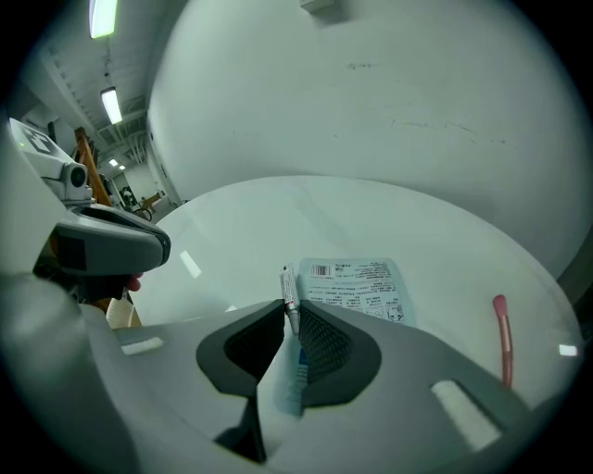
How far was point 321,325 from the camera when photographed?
0.076m

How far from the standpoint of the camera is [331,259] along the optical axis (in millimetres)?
168

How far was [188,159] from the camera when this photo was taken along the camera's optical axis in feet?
3.400

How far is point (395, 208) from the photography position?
23.6 centimetres

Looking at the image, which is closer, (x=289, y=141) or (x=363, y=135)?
(x=363, y=135)

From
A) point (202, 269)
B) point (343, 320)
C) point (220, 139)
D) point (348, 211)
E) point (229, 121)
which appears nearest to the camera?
point (343, 320)

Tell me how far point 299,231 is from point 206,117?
3.038ft

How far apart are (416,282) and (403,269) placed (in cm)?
2.1

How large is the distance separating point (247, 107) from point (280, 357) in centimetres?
71.0

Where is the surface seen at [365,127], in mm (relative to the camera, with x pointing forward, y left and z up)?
(283, -178, 270)

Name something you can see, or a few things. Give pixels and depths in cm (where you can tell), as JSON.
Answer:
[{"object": "packet", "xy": [358, 286], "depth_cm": 13.3}, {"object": "slim white tube", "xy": [290, 288]}]

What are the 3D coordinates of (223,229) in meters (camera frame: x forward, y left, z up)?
(0.267, 0.145, 0.009)

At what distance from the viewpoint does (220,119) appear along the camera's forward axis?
54.1 centimetres

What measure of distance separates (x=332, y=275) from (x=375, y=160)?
34.1cm

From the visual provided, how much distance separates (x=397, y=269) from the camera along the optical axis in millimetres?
137

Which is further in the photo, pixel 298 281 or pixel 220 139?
pixel 220 139

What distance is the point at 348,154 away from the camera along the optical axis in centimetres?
35.0

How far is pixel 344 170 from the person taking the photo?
0.387 m
